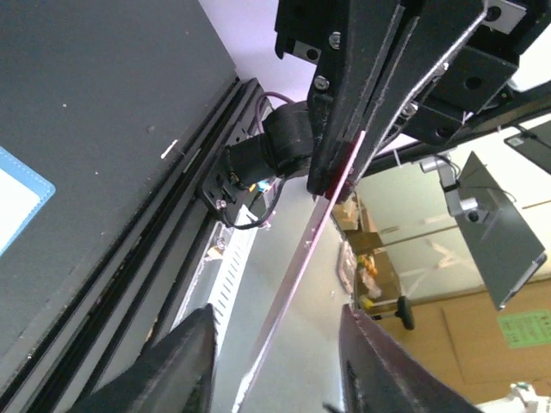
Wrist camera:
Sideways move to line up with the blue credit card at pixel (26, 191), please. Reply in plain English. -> Compared with the fingertips, the blue credit card at pixel (26, 191) sits off to the side by 6.4 inches left.
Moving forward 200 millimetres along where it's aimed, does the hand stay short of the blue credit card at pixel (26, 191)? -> No.
